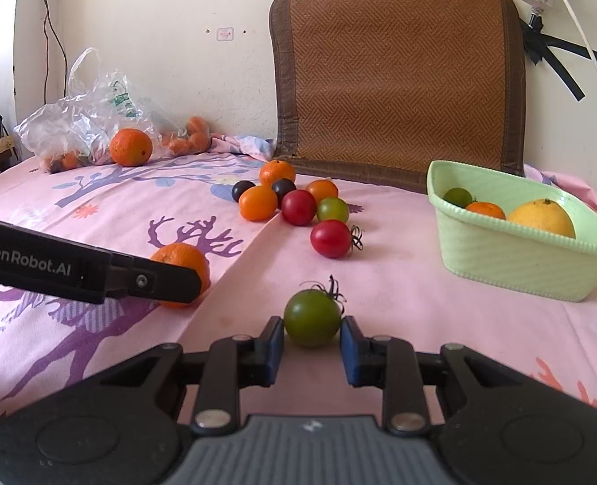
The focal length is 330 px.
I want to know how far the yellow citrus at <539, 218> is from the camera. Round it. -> 19 centimeters
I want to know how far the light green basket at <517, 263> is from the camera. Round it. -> 18 centimeters
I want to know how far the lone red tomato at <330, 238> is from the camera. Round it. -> 23 centimeters
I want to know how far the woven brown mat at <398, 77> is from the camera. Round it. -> 42 centimeters
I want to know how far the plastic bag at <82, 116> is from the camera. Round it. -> 48 centimeters
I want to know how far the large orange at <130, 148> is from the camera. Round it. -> 44 centimeters
